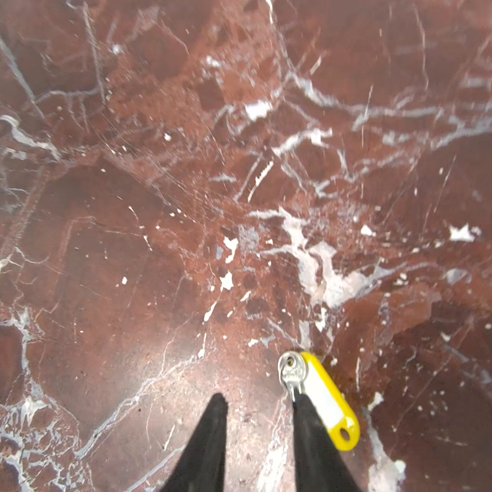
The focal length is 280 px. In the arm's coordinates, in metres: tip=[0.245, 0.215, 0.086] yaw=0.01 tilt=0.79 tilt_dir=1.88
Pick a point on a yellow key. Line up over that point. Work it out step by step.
Yellow key: pixel (324, 400)
Going straight down, the gripper lands at: (290, 375)
Error right in the image ≈ 0.019 m
Error up in the image ≈ -0.010 m
Image right, in the arm's axes = (cos(yaw), sin(yaw)) = (cos(0.01), sin(0.01)) = (1.000, 0.010)
Image up, in the arm's axes = (-sin(yaw), cos(yaw)) = (-0.010, 1.000)
Move = error right × image right + error up × image up = 0.019 × (1.000, 0.010) + (-0.010) × (-0.010, 1.000) = (0.019, -0.010) m
Goal = tip + move = (0.245, 0.215) + (0.019, -0.010) = (0.264, 0.205) m
Distance to move = √(0.019² + (-0.010)²) = 0.021 m
Already lined up (within 0.02 m)? 0.021 ≥ 0.02, so no
